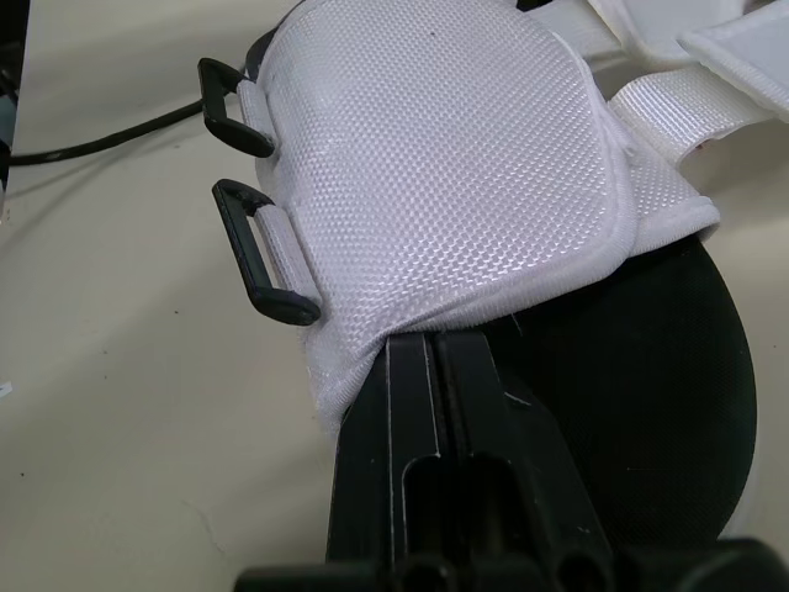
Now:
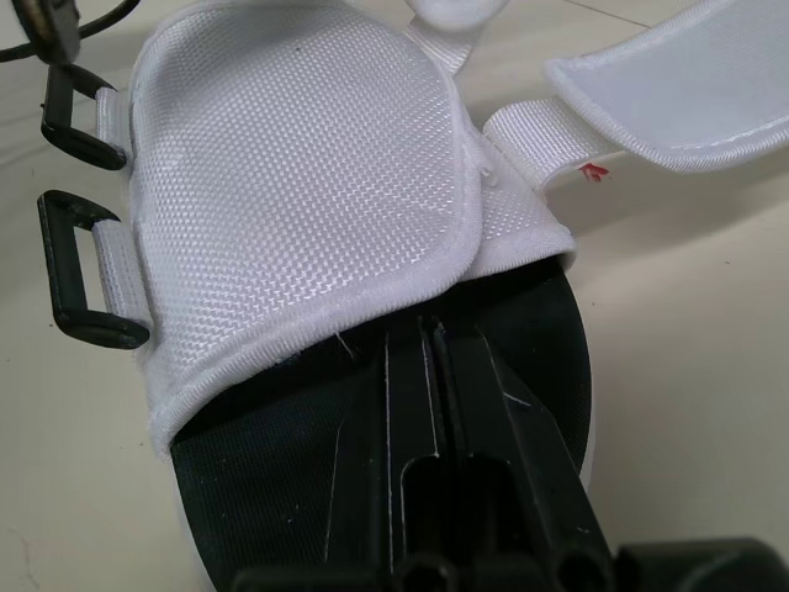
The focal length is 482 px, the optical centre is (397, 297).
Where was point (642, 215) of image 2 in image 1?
[760, 189]
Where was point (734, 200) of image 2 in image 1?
out of view
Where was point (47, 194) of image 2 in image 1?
[219, 183]
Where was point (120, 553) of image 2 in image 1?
[302, 520]
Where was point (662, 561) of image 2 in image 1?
on the gripper
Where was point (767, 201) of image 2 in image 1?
out of view
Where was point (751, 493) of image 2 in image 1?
out of view
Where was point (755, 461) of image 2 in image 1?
out of view
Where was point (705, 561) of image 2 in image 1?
on the gripper
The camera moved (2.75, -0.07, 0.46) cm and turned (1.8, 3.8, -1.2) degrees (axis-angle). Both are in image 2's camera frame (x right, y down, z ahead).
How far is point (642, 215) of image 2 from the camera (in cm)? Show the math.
Match in image 1: (760, 189)
Lens distortion: small
With the camera's turn undone = (760, 189) rotated by (-1.8, -3.8, 1.2) degrees = (712, 216)
Disparity in x = 712 - 642 = 70 px
Pixels from centre = 712 - 397 = 315 px
Depth = (focal length * move right - pixels from centre * move ahead) / disparity = (482 * 2.75 - 315 * 0.46) / 70 = (1325.5 - 144.9) / 70 = 1180.6 / 70 = 16.9 cm
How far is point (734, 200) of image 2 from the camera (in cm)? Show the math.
Match in image 1: out of view, so can't triangulate
Depth by eye: about 16.8 cm
